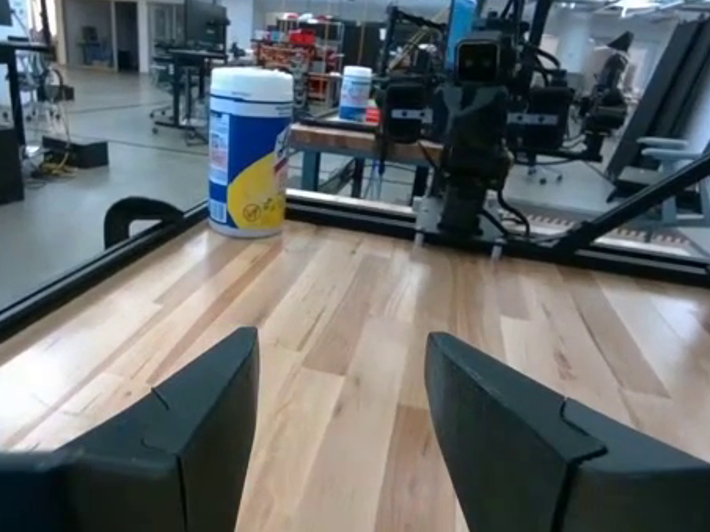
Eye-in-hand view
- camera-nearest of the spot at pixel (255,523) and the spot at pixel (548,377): The spot at pixel (255,523).
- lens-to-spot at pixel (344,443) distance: 34.3 centimeters.
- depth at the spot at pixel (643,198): 72.1 centimeters.
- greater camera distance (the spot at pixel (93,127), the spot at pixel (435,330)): The spot at pixel (93,127).
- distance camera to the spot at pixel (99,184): 401.0 centimeters.
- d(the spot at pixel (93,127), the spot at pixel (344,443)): 524.7 centimeters.
